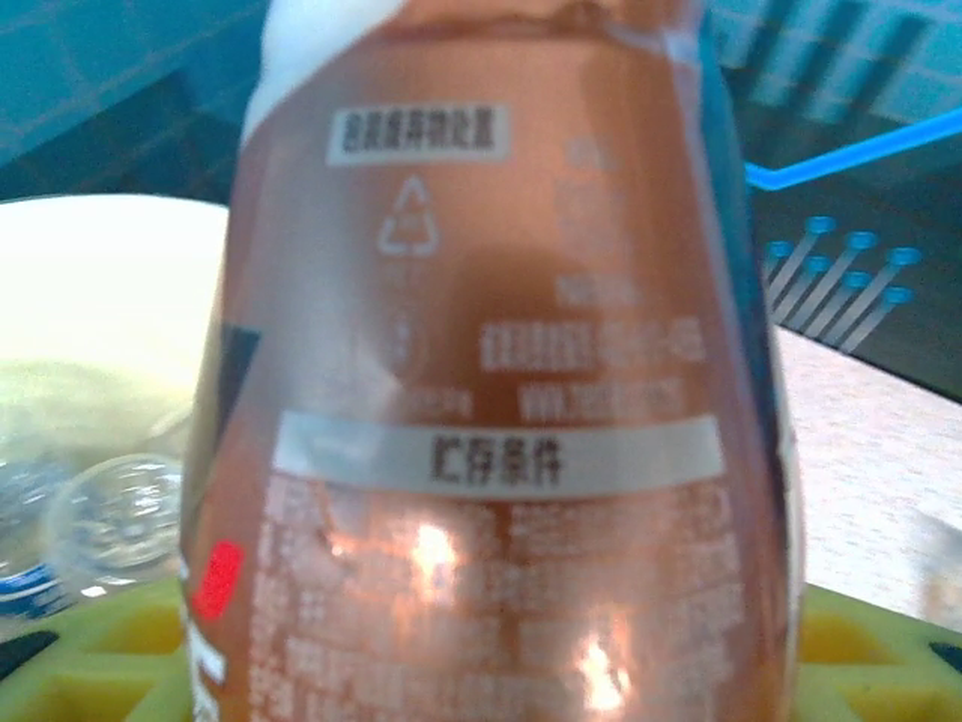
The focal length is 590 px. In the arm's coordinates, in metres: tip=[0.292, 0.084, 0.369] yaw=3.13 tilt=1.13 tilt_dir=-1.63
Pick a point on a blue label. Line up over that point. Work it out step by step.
Blue label: pixel (32, 594)
Spot straight below the gripper: (488, 575)
Offset right in the picture ≈ -0.194 m
Offset up in the picture ≈ 0.045 m (as if seen from straight overhead; perspective puts the point's pixel below the landing spot)
Picture right, in the arm's axes = (cos(yaw), sin(yaw)) = (cos(3.13), sin(3.13)) = (-1.000, 0.012)
Picture up, in the arm's axes = (-sin(yaw), cos(yaw)) = (-0.012, -1.000)
Move = offset right × picture right + offset up × picture up = -0.194 × (-1.000, 0.012) + 0.045 × (-0.012, -1.000) = (0.193, -0.047) m
New position = tip + move = (0.292, 0.084) + (0.193, -0.047) = (0.485, 0.037) m
Length of the move = √(0.193² + (-0.047)²) = 0.199 m
Lined up to begin with (within 0.02 m)? 0.199 ≥ 0.02, so no
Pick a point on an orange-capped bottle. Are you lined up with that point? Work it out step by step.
Orange-capped bottle: pixel (489, 492)
Spot straight below the gripper: (488, 575)
Offset right in the picture ≈ -0.006 m
Offset up in the picture ≈ -0.009 m (as if seen from straight overhead; perspective puts the point's pixel above the landing spot)
Picture right, in the arm's axes = (cos(yaw), sin(yaw)) = (cos(3.13), sin(3.13)) = (-1.000, 0.012)
Picture up, in the arm's axes = (-sin(yaw), cos(yaw)) = (-0.012, -1.000)
Move = offset right × picture right + offset up × picture up = -0.006 × (-1.000, 0.012) + (-0.009) × (-0.012, -1.000) = (0.006, 0.009) m
New position = tip + move = (0.292, 0.084) + (0.006, 0.009) = (0.298, 0.093) m
Length of the move = √(0.006² + 0.009²) = 0.011 m
Lined up (within 0.02 m)? 0.011 < 0.02, so yes
